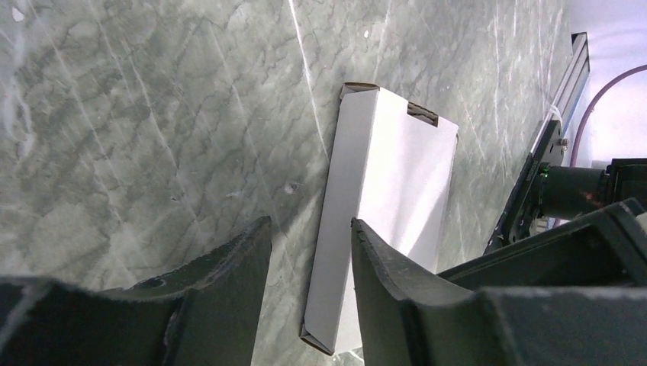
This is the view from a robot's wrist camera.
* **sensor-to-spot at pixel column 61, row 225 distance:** 10 cm
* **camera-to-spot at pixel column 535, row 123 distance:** 40 cm
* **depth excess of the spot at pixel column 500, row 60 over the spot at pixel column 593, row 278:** 19 cm
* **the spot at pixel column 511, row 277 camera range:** 14 cm
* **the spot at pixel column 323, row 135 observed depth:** 17 cm
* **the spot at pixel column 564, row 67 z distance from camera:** 45 cm
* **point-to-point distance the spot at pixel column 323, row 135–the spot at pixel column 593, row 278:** 13 cm
